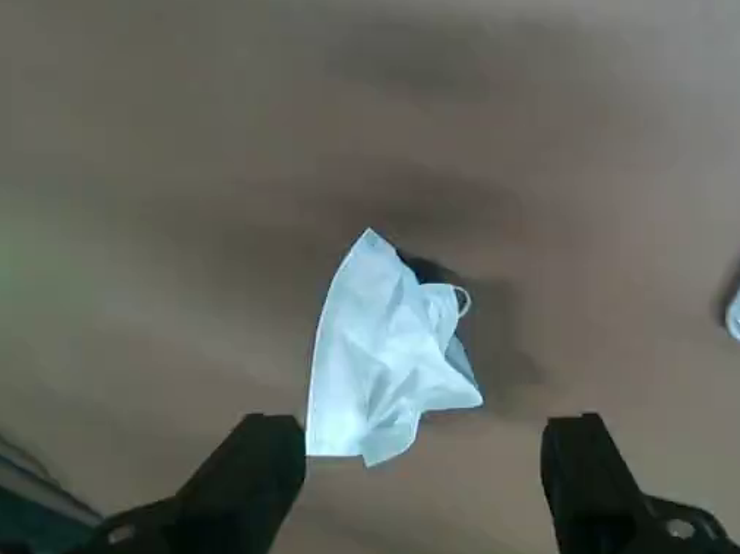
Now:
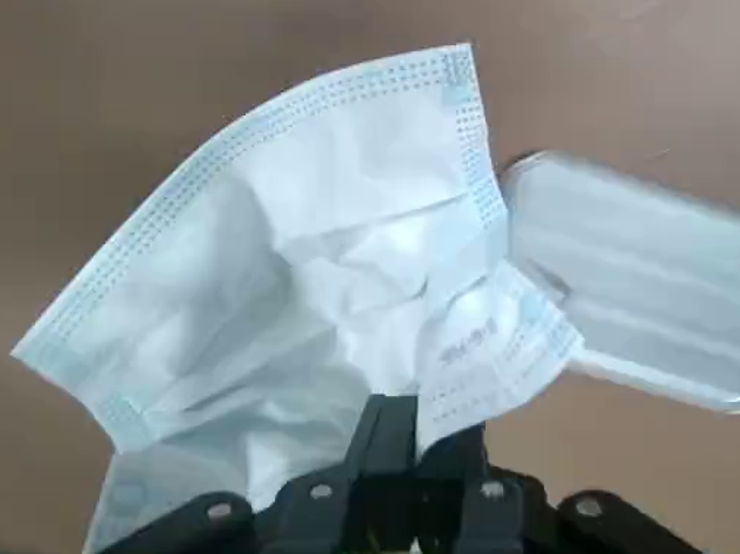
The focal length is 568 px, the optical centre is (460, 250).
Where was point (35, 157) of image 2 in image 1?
[205, 121]
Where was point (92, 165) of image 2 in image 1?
[263, 130]
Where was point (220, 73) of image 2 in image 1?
[421, 15]
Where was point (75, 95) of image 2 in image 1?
[254, 48]
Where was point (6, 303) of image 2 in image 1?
[158, 284]
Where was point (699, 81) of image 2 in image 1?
out of view
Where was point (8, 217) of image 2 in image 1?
[170, 189]
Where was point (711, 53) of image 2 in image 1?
out of view
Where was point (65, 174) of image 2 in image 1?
[233, 140]
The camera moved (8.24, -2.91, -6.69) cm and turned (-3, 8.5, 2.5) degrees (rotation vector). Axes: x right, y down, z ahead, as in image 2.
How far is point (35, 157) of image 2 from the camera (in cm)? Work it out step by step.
Match in image 1: (205, 121)
Lens distortion: small
Corrected for the turn = (205, 121) rotated by (3, -8.5, -2.5) degrees = (84, 91)
Shift in y = 91 - 157 = -66 px
Pixels from centre = 91 - 250 = -159 px
Depth = (focal length · move down - pixels from centre · move ahead) / shift = (568 · (-2.91) - (-159) · (-6.69)) / (-66) = (-1652.88 - 1063.71) / (-66) = -2716.59 / (-66) = 41.2 cm
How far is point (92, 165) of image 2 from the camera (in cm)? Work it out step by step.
Match in image 1: (263, 130)
Lens distortion: small
Corrected for the turn = (263, 130) rotated by (3, -8.5, -2.5) degrees = (153, 101)
Shift in y = 101 - 165 = -64 px
Pixels from centre = 101 - 250 = -149 px
Depth = (focal length · move down - pixels from centre · move ahead) / shift = (568 · (-2.91) - (-149) · (-6.69)) / (-64) = (-1652.88 - 996.81) / (-64) = -2649.69 / (-64) = 41.4 cm
